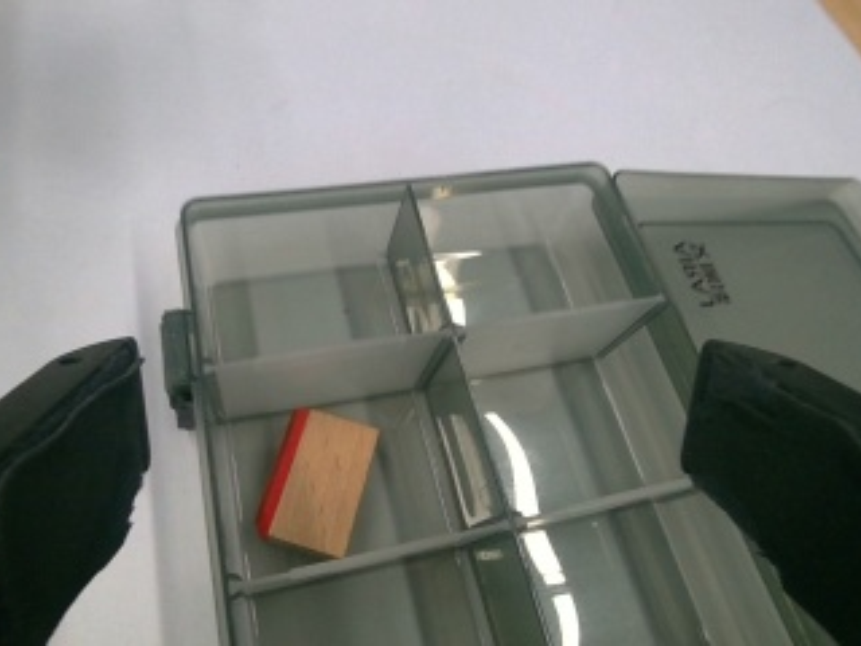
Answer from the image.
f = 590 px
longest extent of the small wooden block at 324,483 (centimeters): 3.5
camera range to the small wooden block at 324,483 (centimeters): 15.4
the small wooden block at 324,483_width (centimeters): 2.4
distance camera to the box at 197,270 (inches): 6.0
